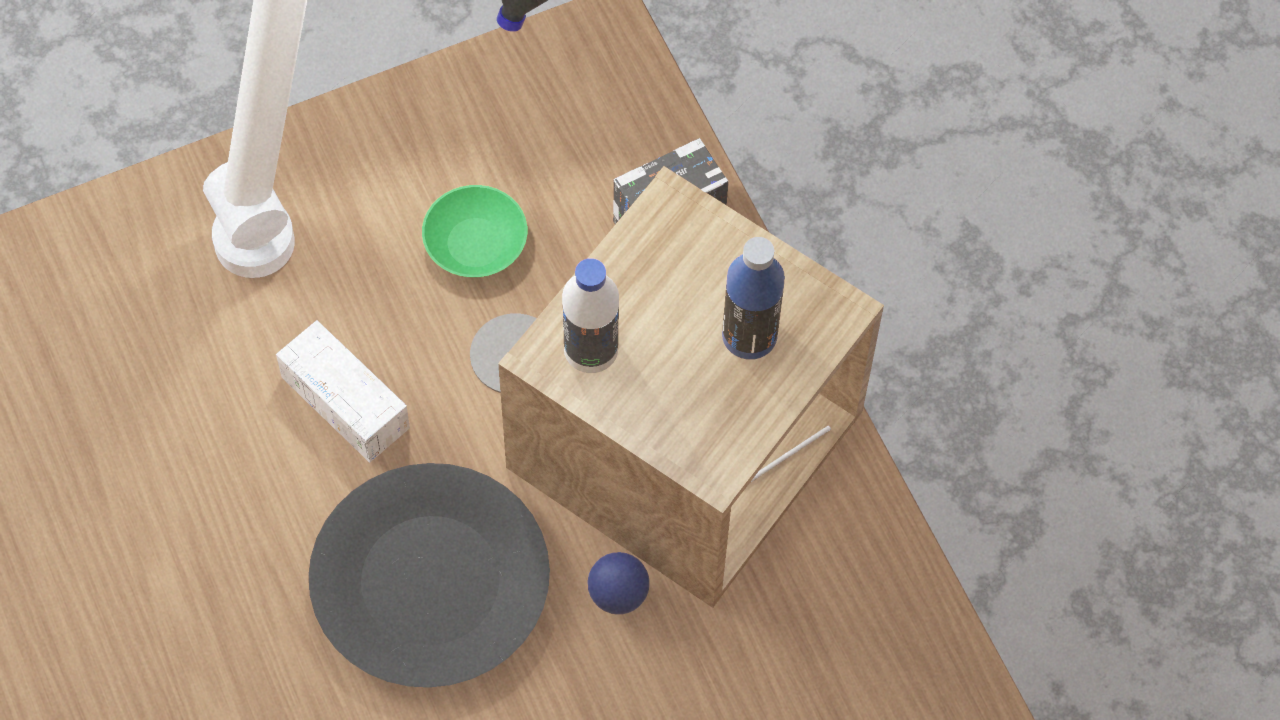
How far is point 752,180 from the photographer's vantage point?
4.12 metres

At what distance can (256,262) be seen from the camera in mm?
3093

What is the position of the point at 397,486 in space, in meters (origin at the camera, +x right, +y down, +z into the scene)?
(-0.266, 0.139, 2.991)

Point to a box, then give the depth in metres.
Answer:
(343, 391), 2.994 metres

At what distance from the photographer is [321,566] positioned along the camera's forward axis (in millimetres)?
2945

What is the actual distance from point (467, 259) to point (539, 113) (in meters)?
0.21

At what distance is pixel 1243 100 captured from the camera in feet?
13.78

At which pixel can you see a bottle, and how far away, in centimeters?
[590, 318], 267.8 centimeters

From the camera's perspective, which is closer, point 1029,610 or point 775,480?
point 775,480

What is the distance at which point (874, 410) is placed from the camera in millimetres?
3957

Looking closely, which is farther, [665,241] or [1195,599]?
[1195,599]

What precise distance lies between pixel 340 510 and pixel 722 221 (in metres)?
0.53

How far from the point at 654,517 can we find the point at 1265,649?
1.30m

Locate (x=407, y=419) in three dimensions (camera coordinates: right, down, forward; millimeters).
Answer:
(-257, 66, 3017)

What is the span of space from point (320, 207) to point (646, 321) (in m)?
0.54

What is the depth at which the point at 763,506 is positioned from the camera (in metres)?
2.99

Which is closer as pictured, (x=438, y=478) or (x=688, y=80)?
(x=438, y=478)

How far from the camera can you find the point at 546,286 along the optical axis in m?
3.12

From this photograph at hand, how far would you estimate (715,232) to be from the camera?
2.86m
